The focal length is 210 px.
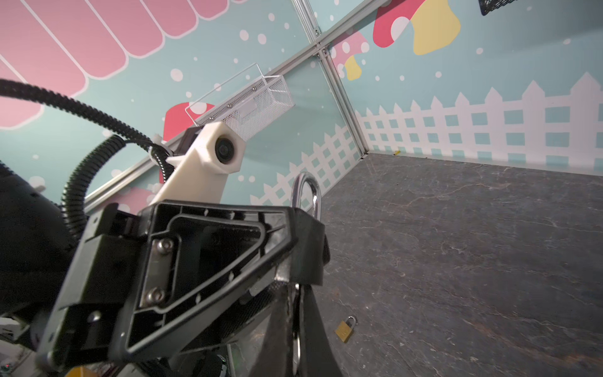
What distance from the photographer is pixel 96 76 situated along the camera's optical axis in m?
0.53

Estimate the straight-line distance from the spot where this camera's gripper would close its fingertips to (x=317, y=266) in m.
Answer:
0.02

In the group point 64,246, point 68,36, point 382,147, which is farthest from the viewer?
point 382,147

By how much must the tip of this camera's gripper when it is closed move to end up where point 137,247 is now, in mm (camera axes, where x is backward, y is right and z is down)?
(-10, -78, -19)

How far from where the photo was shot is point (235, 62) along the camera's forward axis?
65.2 cm

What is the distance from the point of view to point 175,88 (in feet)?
1.96

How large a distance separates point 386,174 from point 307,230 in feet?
2.12

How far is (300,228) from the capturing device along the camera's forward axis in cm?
9.0

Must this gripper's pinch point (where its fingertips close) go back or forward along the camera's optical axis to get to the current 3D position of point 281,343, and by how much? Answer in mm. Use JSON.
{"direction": "back", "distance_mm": 31}

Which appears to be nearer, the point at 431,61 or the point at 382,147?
the point at 431,61

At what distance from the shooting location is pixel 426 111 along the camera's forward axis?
593 mm

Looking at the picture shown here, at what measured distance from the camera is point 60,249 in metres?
0.13

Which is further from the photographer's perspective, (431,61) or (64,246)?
(431,61)

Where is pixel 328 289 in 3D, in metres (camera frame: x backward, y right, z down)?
(-0.473, 0.073, 0.228)

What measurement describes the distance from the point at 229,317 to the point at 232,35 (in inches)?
28.52

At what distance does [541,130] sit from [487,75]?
147 millimetres

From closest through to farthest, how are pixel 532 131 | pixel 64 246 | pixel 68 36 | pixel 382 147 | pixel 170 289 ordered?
pixel 170 289
pixel 64 246
pixel 532 131
pixel 68 36
pixel 382 147

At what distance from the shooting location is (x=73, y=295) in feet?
0.28

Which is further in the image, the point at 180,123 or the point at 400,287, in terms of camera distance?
the point at 180,123

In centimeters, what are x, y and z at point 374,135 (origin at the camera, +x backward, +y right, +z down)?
(-81.9, 30.5, -16.4)

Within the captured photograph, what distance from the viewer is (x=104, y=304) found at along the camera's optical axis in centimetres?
9.0

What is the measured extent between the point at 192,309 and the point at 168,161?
12.8 cm

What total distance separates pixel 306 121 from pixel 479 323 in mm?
667

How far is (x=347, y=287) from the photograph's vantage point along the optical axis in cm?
45.2

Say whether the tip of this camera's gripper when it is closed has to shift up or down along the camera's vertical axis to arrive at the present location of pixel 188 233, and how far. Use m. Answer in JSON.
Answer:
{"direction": "up", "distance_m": 0.024}

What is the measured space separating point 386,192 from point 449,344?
365 mm

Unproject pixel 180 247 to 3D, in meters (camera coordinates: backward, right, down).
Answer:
(-0.105, -0.058, 0.031)
